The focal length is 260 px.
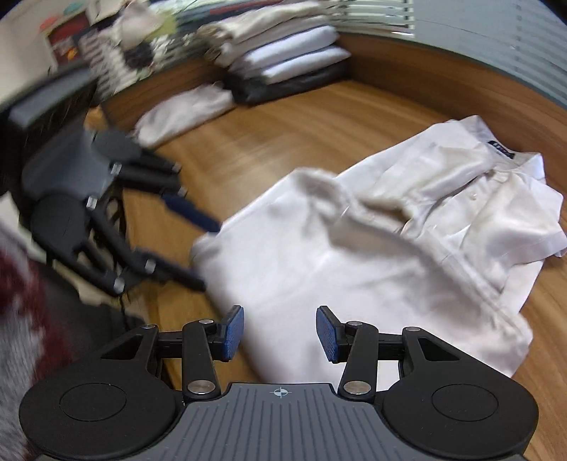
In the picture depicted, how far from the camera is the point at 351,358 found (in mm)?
69

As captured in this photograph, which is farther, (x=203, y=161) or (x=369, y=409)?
(x=203, y=161)

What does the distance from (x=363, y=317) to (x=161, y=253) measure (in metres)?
0.218

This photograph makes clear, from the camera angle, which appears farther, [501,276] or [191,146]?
[191,146]

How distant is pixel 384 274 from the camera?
207 mm

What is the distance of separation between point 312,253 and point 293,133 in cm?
25.1

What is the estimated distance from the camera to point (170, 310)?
226 millimetres

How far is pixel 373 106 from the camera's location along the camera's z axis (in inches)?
16.78

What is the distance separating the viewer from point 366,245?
0.744 feet

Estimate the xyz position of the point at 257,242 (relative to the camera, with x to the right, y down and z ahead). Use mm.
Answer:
(-20, -4, 252)

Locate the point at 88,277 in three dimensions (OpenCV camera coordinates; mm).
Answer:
(-126, 21, 142)

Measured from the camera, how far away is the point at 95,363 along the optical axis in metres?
0.056

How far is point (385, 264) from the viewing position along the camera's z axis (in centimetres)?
21.1

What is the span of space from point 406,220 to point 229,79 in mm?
530

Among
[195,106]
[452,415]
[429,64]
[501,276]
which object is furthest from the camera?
[195,106]

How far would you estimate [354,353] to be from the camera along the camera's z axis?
0.072 metres

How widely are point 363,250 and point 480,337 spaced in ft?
0.425

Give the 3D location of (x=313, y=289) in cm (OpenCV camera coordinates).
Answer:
(2.8, 3.5, 21.4)

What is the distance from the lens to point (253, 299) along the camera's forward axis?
0.215 meters

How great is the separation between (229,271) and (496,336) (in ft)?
0.789

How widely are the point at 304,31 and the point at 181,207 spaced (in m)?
0.547

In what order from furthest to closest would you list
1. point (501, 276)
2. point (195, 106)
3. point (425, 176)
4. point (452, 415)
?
point (195, 106), point (425, 176), point (501, 276), point (452, 415)
